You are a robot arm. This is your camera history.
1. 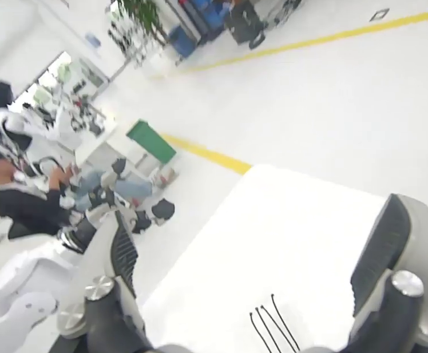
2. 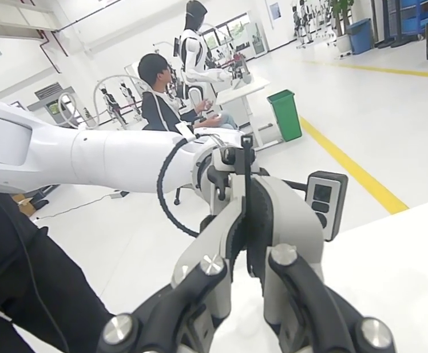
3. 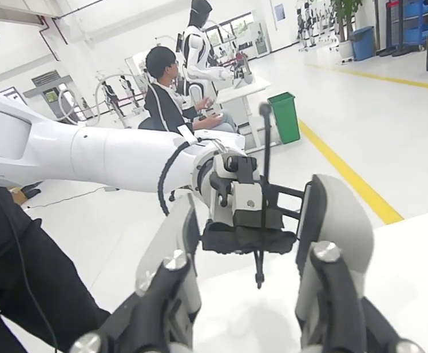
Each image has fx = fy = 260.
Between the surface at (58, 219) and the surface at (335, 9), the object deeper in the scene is the surface at (335, 9).
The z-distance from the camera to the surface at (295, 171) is 2.09 m.
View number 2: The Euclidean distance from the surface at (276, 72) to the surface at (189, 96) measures 3.19 m.
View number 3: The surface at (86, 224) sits 2.78 m from the camera.
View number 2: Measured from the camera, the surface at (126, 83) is 6.15 m away.
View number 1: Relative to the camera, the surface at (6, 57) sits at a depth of 5.79 m.
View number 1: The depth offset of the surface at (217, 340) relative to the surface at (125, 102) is -5.19 m.
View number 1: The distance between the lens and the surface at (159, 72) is 5.86 m.
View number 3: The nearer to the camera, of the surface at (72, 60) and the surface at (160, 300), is the surface at (160, 300).
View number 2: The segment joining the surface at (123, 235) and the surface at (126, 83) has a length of 4.65 m.
